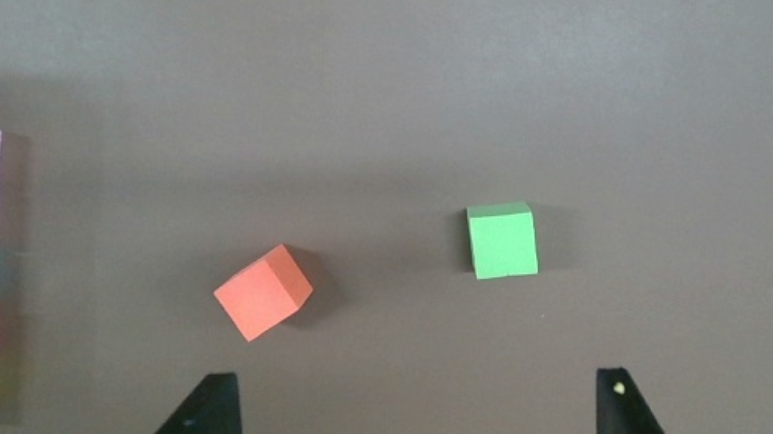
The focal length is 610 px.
**Question:** Determine if the end effector, advanced 17 cm along its pointing direction, would still be short of the green cube seen at 504,237.
**Answer:** Yes

**Question:** For the green cube seen at 504,237, what's the left/right correction for the gripper? Use centimeters. A rough figure will do.
**Answer:** Right: 6 cm

